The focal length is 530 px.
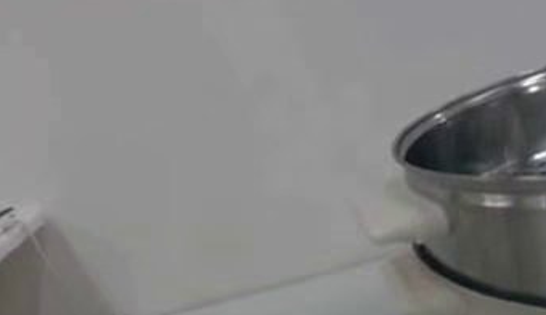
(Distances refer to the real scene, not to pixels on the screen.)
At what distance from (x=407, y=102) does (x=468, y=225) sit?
385 millimetres

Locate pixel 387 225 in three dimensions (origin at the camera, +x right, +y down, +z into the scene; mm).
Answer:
(72, 44, 346)

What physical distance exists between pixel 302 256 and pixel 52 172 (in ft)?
1.209

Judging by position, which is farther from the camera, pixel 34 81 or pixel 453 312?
pixel 34 81

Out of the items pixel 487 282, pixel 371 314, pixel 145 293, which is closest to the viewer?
pixel 487 282

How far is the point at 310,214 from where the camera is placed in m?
0.722

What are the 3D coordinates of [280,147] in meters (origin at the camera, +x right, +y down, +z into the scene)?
(0.007, -0.012, 0.701)

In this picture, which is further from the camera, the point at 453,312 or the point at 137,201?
the point at 137,201

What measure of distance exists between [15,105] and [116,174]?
0.541 feet

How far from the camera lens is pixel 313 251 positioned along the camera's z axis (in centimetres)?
73.4

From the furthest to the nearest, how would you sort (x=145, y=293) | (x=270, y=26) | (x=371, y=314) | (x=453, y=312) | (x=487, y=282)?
(x=145, y=293)
(x=270, y=26)
(x=371, y=314)
(x=453, y=312)
(x=487, y=282)

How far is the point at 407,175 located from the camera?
1.242 ft

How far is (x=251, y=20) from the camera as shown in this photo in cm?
66.5

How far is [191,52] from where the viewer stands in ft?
2.209

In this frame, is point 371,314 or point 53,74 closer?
point 371,314

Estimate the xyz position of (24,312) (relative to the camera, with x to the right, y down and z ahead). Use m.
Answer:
(-0.383, 0.238, 0.756)

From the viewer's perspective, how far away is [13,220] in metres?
0.669

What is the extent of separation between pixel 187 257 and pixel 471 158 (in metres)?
0.414

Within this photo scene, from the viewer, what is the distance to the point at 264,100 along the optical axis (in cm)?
68.8

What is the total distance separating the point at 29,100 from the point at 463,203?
0.578 meters

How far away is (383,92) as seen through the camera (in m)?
0.688

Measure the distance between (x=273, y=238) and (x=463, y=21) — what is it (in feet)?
1.155

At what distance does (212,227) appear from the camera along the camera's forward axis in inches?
28.57
